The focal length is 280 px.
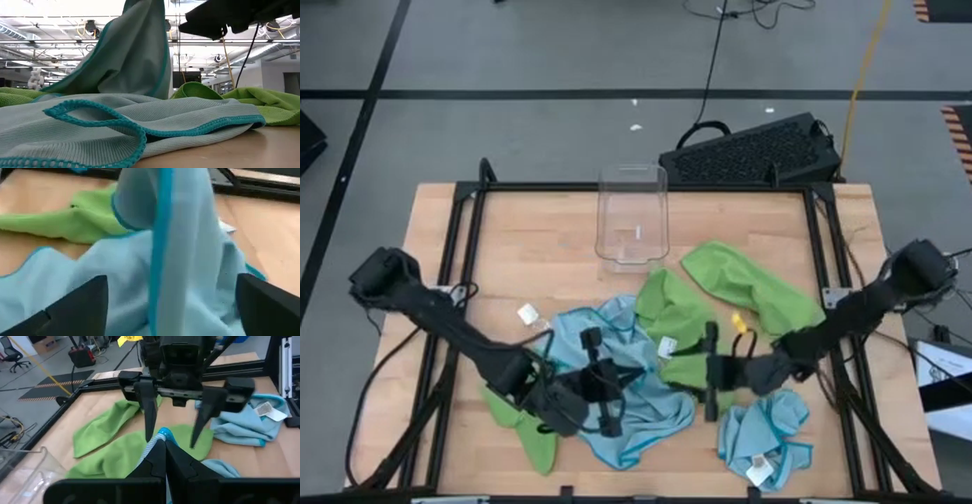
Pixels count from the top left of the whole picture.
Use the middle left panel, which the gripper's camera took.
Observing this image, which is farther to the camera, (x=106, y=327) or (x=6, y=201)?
(x=6, y=201)

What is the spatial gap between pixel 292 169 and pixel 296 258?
1697mm

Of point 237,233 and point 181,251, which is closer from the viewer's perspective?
point 181,251

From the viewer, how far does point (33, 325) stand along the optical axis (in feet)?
0.216

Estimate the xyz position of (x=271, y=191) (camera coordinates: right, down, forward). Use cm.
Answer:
(26.1, -13.2, 60.3)

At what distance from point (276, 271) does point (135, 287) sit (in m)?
0.216

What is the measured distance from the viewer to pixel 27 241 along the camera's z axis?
0.361 metres

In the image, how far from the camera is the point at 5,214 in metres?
0.404

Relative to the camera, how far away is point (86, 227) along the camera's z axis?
0.369 metres

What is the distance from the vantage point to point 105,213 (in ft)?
1.270

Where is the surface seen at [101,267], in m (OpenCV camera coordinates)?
(-0.052, 0.016, 0.301)

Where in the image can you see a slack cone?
[160,210]

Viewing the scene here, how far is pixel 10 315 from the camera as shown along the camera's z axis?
0.252 meters

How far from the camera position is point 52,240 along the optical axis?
0.367 metres

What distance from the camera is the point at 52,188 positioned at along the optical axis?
1.619 feet

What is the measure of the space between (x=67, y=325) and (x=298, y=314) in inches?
2.25

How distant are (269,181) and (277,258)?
0.978 feet

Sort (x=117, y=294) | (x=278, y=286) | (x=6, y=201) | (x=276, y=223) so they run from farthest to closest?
(x=276, y=223) → (x=6, y=201) → (x=278, y=286) → (x=117, y=294)
